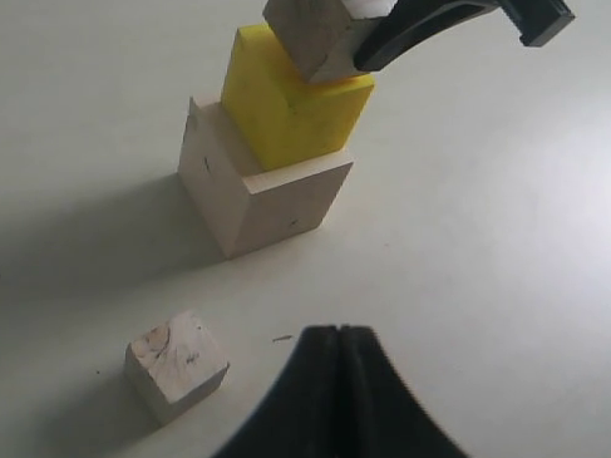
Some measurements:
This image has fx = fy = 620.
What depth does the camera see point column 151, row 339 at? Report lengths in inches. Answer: ~13.3in
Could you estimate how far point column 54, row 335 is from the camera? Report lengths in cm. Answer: ~36.5cm
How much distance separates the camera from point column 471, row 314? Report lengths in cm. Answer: ~45.3cm
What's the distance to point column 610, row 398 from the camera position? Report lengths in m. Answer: ~0.447m
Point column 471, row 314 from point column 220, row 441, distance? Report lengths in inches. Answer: ~8.0in
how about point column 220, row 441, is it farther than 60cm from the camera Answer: nope
